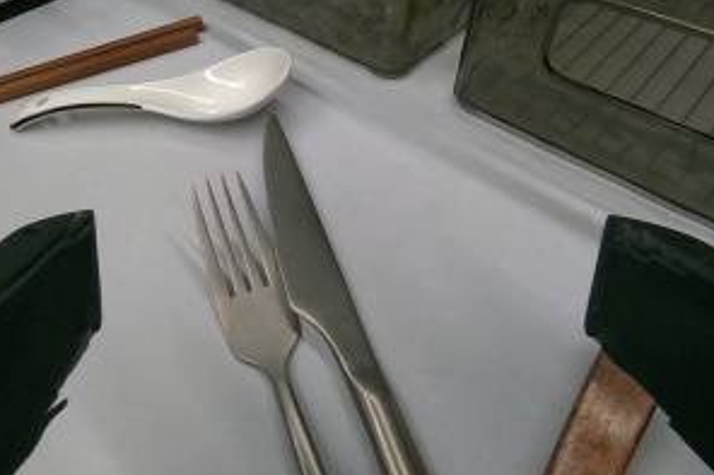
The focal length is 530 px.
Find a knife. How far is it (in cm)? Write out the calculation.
Location: (317, 280)
Endpoints: (301, 316), (350, 295)
Span in the image = √((350 - 301)² + (316 - 295)²) = 53 px
Real span ≈ 1.7 cm
Distance = focal length · real span / span in the image = 530 · 1.7 / 53 = 17.0 cm
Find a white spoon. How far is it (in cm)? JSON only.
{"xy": [215, 95], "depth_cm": 22.7}
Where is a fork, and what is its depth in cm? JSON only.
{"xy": [259, 319], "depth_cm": 16.5}
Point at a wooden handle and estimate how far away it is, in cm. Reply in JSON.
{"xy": [613, 408], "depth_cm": 13.0}
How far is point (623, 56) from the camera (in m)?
0.238
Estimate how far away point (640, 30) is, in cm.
25.1
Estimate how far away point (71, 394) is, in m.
0.156
